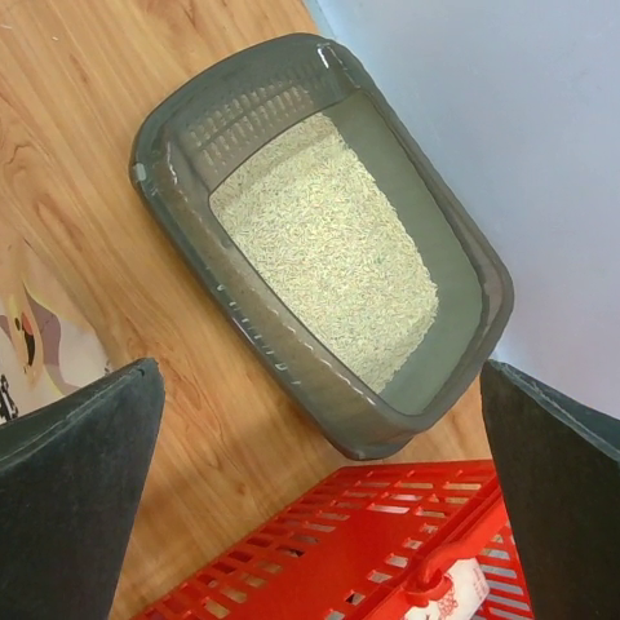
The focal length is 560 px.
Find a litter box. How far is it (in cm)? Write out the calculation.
Pixel: (295, 78)
Edge pixels: (207, 70), (449, 408)
Size in the image = sqrt((449 - 207)^2 + (408 - 70)^2) = 416 px
True size: about 34.1 cm
Depth = focal length * true size / size in the image = 560 * 34.1 / 416 = 45.9 cm
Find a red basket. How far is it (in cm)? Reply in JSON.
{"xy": [348, 558], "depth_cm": 35.1}
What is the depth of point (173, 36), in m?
0.502
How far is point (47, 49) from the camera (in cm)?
43.9
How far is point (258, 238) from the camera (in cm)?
51.2
